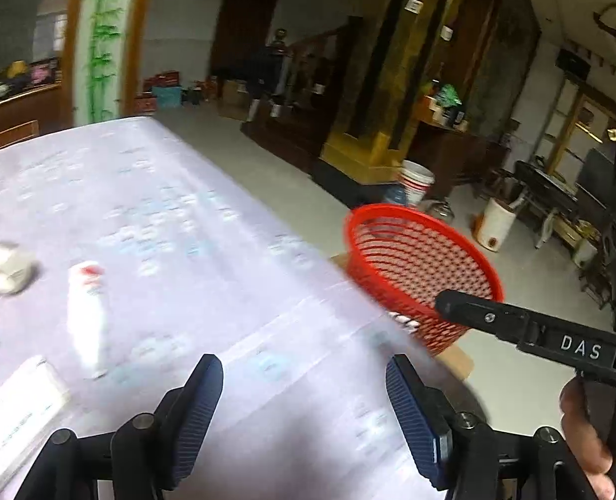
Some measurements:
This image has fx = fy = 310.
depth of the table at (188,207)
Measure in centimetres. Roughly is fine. 35
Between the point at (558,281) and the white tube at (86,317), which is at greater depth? point at (558,281)
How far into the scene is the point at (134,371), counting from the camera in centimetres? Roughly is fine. 18
